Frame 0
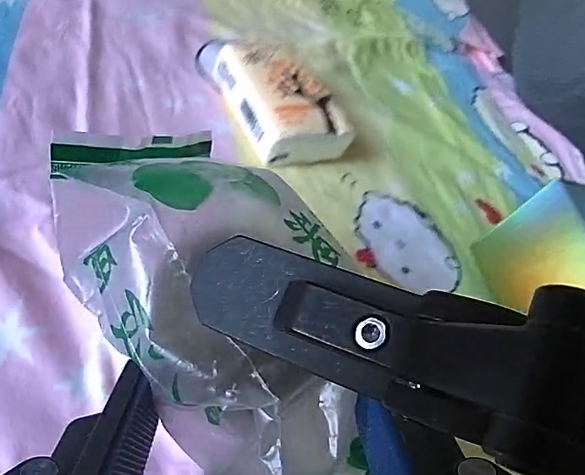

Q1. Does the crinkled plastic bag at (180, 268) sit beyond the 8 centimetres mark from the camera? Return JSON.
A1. {"result": true}

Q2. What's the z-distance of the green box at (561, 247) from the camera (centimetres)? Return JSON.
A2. {"result_cm": 26.2}

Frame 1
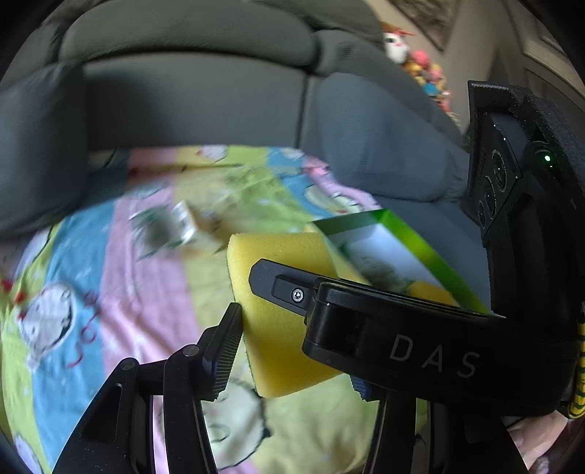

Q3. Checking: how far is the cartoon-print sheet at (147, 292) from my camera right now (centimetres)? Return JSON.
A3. {"result_cm": 23.7}

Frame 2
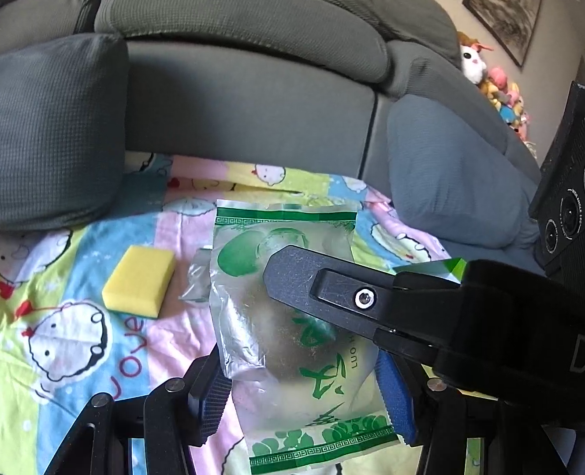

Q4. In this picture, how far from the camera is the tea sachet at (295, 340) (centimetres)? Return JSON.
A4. {"result_cm": 9.6}

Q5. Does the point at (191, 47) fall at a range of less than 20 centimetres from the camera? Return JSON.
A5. {"result": false}

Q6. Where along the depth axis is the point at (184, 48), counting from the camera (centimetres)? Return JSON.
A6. {"result_cm": 46.2}

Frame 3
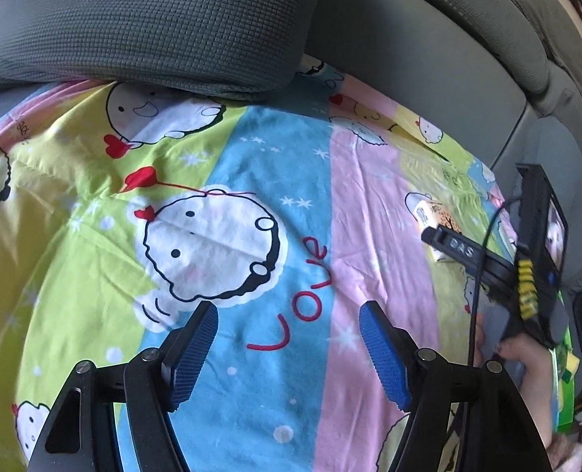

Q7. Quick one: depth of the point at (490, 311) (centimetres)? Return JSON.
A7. {"result_cm": 25.0}

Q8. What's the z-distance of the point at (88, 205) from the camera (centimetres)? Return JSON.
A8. {"result_cm": 16.6}

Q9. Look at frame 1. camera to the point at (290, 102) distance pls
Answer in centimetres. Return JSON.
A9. {"result_cm": 58.8}

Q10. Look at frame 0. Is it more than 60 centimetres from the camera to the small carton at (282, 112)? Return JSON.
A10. {"result": false}

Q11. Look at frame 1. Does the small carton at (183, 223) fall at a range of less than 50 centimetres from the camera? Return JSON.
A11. {"result": true}

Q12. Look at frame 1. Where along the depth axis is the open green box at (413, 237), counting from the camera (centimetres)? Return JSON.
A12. {"result_cm": 36.2}

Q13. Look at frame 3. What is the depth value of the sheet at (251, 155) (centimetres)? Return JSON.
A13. {"result_cm": 25.9}

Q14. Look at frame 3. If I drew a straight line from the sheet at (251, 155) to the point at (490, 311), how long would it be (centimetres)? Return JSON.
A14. {"result_cm": 36.6}

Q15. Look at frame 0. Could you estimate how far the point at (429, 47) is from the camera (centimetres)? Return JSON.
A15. {"result_cm": 53.0}

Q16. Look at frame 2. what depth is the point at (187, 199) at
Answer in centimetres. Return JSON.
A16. {"result_cm": 52.7}

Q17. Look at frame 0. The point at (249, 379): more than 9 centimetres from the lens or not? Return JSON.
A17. {"result": true}

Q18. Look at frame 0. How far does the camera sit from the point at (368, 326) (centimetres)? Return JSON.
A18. {"result_cm": 8.0}

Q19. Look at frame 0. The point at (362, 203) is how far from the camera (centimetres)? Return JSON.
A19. {"result_cm": 29.9}

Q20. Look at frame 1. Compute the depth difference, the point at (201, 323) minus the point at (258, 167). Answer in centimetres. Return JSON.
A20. {"result_cm": -34.7}

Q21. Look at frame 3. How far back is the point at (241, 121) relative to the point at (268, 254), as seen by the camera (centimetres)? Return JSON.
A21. {"result_cm": 8.9}

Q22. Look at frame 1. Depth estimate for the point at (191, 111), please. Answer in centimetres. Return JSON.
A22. {"result_cm": 46.4}

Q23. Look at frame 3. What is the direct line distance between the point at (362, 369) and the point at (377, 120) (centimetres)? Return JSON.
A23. {"result_cm": 50.4}

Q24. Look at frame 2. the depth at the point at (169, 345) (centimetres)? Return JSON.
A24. {"result_cm": 24.1}

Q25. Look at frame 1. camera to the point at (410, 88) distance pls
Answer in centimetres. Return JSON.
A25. {"result_cm": 69.8}

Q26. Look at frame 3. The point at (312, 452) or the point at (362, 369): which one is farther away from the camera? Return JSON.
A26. {"result": "point at (362, 369)"}

